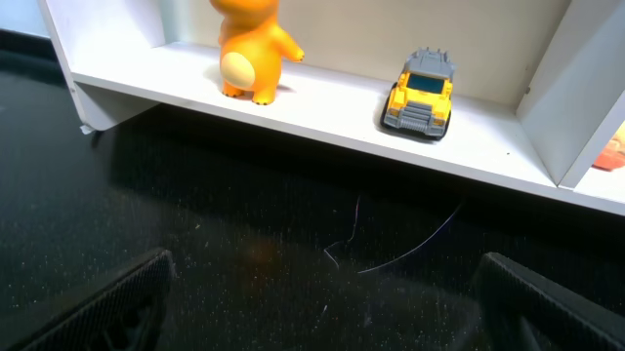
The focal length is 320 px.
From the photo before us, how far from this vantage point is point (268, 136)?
18.77 inches

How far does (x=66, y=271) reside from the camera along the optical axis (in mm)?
256

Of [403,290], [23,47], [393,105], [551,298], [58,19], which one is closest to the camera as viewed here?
[551,298]

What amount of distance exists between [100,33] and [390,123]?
0.378m

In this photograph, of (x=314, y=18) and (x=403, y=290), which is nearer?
(x=403, y=290)

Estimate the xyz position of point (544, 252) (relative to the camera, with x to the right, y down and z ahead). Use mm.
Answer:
(246, 78, 323)

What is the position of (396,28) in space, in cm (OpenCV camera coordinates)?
(11.9, -19.3, 41.2)

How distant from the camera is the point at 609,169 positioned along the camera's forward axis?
29.4 cm

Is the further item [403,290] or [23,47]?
[23,47]

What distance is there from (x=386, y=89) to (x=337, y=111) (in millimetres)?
111

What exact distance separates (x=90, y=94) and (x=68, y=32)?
0.076 metres

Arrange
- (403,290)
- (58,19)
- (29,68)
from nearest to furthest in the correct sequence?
1. (403,290)
2. (58,19)
3. (29,68)

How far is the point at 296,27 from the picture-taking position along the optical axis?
0.454 meters

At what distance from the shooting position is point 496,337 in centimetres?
8.7

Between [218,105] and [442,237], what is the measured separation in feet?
0.896

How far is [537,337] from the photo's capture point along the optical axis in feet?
0.234

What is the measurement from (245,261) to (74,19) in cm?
34.6

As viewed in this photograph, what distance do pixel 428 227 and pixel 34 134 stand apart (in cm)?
51.8

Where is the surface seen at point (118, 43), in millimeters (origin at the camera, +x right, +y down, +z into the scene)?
(-253, -180, 425)

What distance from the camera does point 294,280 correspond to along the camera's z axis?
0.270 m

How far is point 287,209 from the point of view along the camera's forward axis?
34.6 cm

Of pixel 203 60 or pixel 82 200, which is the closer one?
pixel 82 200

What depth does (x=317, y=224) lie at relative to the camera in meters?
0.329
